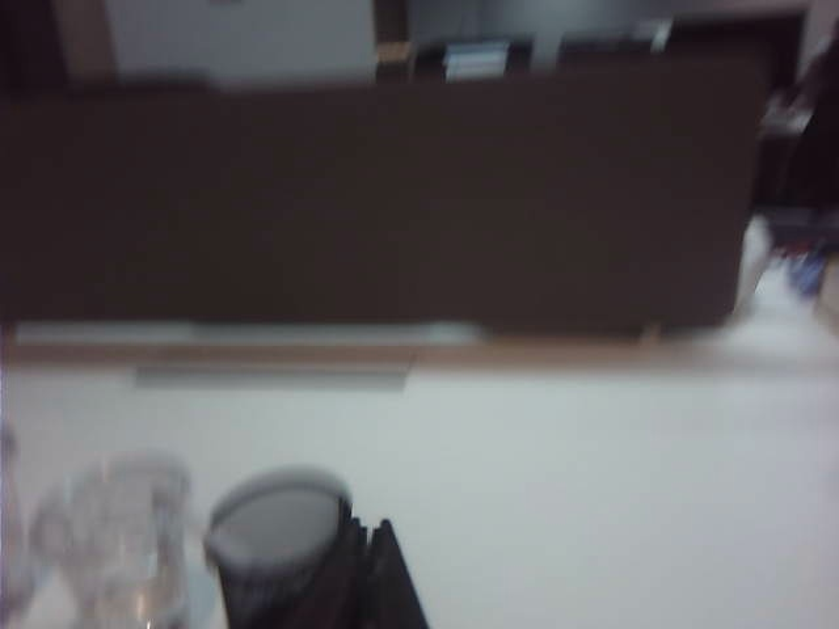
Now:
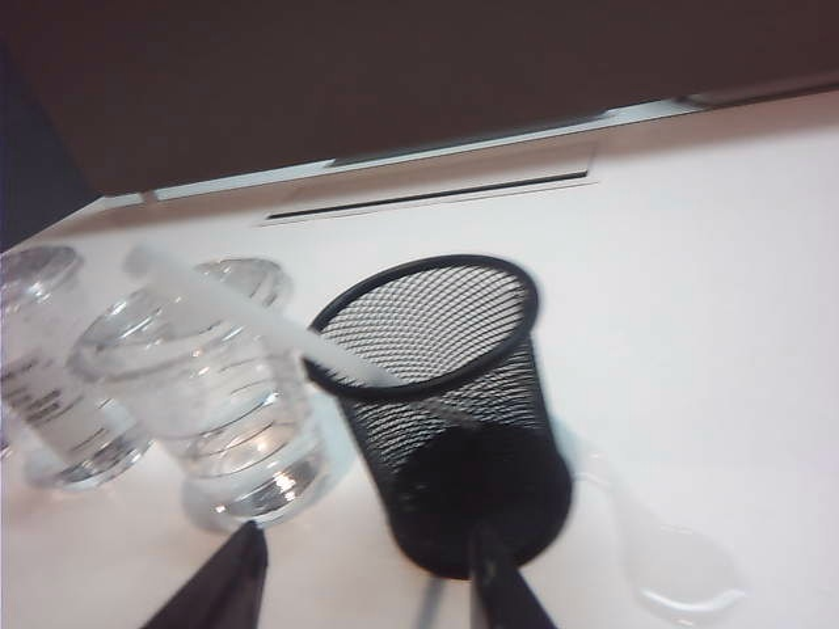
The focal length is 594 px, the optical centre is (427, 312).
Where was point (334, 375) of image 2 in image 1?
[223, 557]
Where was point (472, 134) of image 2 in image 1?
[320, 326]
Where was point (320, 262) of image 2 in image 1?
[180, 430]
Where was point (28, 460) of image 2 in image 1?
out of view
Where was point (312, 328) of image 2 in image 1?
[201, 518]
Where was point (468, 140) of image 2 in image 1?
[317, 329]
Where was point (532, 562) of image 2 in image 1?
out of view
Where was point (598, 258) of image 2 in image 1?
[399, 455]
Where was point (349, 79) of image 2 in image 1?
[224, 269]
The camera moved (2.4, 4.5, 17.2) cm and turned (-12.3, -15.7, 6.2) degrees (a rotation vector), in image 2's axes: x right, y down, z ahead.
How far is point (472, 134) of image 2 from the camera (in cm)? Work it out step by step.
Match in image 1: (320, 326)
Lens distortion: small
Corrected for the turn = (320, 326) rotated by (12.3, 15.7, -6.2) degrees = (479, 200)
Parallax in y = 200 - 134 = 66 px
Pixels from centre = 200 - 312 = -112 px
Depth = (focal length * move down - pixels from centre * move ahead) / parallax = (594 * 4.5 - (-112) * 17.2) / 66 = (2673 - (-1926.4)) / 66 = 4599.4 / 66 = 69.7 cm
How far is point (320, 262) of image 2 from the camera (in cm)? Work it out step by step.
Match in image 1: (180, 430)
Lens distortion: small
Corrected for the turn = (180, 430) rotated by (12.3, 15.7, -6.2) degrees = (365, 312)
Parallax in y = 312 - 262 = 50 px
Pixels from centre = 312 - 312 = 0 px
Depth = (focal length * move down - pixels from centre * move ahead) / parallax = (594 * 4.5 - 0 * 17.2) / 50 = (2673 - 0) / 50 = 2673 / 50 = 53.5 cm
